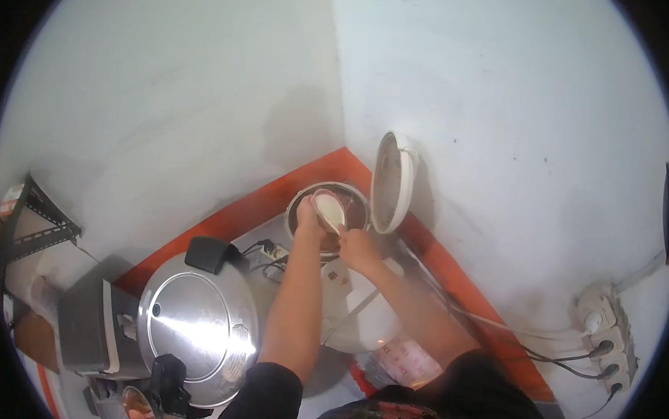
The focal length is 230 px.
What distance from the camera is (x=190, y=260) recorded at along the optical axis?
1.407 feet

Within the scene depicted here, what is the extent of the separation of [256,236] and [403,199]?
2.047 feet

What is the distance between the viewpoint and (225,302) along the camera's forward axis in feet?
1.273

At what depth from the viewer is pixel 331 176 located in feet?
3.100

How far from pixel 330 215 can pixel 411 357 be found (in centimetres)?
53.1

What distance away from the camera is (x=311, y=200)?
1.759ft

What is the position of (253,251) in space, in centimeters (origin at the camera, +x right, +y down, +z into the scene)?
(-32.1, 16.7, 85.4)

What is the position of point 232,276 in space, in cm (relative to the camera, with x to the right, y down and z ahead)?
(-21.1, 13.8, 42.2)

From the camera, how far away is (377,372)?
1.845 ft

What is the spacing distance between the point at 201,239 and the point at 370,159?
552 mm

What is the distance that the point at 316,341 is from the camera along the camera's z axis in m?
0.340

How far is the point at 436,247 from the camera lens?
0.724 metres

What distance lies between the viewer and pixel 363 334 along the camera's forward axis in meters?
0.456

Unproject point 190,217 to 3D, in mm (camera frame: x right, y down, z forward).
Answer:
(-497, 25, 671)

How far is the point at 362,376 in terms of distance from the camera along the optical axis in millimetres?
563
